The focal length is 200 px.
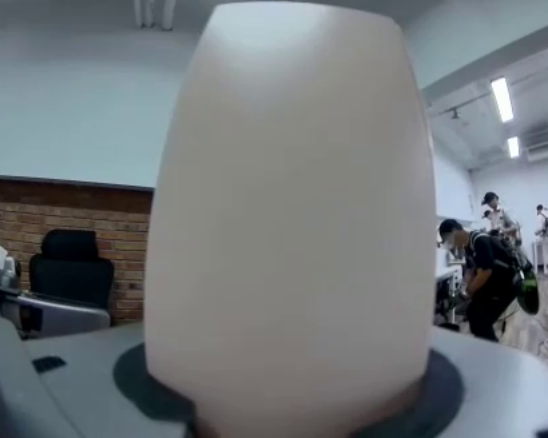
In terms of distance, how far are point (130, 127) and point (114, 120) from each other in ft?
0.388

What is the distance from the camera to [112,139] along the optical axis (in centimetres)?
98.0

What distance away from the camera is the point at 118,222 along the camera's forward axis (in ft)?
3.523

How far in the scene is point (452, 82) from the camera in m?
0.904

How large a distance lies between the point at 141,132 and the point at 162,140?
144 millimetres

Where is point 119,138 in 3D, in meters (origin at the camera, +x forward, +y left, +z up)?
(0.998, 0.930, 0.470)

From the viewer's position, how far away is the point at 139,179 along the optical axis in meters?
1.043

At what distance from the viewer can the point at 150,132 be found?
3.554ft

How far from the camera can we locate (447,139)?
3.114 m

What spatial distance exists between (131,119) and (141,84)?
0.927 feet

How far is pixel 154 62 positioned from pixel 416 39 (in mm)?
1971

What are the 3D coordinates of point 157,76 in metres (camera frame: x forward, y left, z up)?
(1.113, 0.827, 0.971)

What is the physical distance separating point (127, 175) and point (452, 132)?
16.045ft

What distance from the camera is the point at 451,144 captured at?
3.253 m

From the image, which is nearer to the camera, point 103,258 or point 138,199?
point 103,258

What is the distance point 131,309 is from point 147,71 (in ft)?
5.129

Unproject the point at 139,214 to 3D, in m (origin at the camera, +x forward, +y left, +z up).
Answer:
(1.138, 0.836, 0.022)

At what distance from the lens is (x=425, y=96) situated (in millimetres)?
1109

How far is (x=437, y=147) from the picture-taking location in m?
3.175
